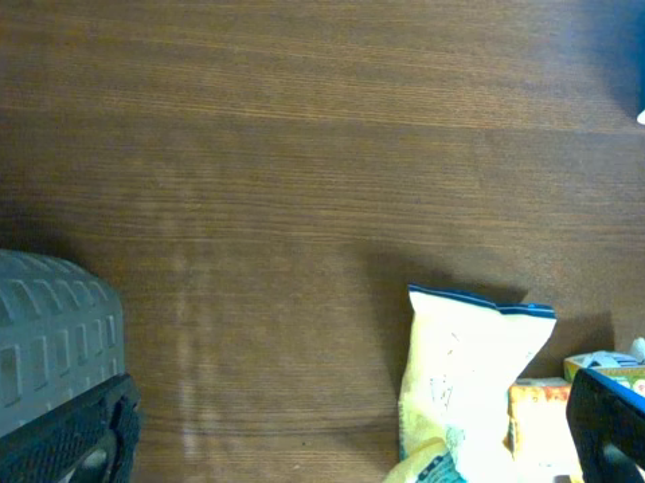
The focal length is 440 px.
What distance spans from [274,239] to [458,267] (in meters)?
0.161

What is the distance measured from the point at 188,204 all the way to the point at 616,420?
350 millimetres

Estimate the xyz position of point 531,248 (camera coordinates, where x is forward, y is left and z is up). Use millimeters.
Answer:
(374, -186, -7)

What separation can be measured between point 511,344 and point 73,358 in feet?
0.976

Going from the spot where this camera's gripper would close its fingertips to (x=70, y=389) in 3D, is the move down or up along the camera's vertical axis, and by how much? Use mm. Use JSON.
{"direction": "down", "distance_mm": 51}

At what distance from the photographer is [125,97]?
0.380 m

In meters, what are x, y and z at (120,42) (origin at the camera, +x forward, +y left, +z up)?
(0.381, 0.170, 0.169)

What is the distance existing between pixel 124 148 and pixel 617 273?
44.5cm

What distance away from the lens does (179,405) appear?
1.219 feet

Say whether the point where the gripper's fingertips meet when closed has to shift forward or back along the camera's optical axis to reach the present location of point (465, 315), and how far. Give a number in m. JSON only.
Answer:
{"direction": "forward", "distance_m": 0.224}

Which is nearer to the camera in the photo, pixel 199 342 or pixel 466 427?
pixel 466 427

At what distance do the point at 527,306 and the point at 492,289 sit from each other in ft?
0.117

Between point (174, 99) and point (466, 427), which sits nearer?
point (466, 427)

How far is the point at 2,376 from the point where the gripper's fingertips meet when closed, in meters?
0.183

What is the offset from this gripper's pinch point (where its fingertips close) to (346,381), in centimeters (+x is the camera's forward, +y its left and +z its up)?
(27.6, -1.4, -8.6)

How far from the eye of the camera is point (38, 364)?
0.229m

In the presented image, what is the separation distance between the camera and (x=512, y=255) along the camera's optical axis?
0.374m

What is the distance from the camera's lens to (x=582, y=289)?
1.222ft

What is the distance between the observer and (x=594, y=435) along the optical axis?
81 millimetres

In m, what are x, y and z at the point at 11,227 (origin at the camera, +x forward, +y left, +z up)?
(0.377, 0.254, 0.012)

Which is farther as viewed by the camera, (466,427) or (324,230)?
(324,230)

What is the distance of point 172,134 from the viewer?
37.8 cm

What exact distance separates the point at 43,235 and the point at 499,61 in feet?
1.372

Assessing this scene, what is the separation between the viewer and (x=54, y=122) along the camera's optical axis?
37.9cm

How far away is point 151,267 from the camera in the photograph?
37.5 centimetres
